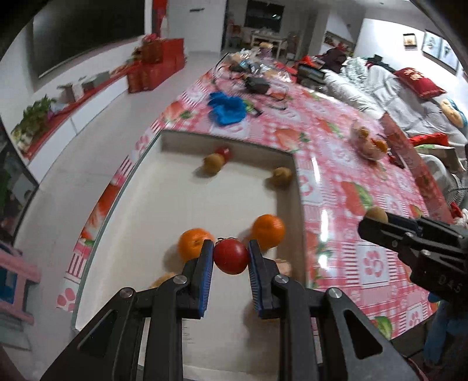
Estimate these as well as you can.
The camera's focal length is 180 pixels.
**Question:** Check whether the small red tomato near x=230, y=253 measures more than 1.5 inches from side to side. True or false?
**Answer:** False

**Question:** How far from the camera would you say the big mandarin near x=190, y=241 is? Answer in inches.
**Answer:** 6.2 inches or so.

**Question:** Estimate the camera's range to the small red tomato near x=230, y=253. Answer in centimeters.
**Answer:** About 10.9 centimeters from the camera.

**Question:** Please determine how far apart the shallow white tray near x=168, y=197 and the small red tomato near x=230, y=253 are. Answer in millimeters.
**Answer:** I get 142 millimeters.

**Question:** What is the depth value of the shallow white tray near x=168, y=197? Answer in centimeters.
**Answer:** The depth is 22.1 centimeters.

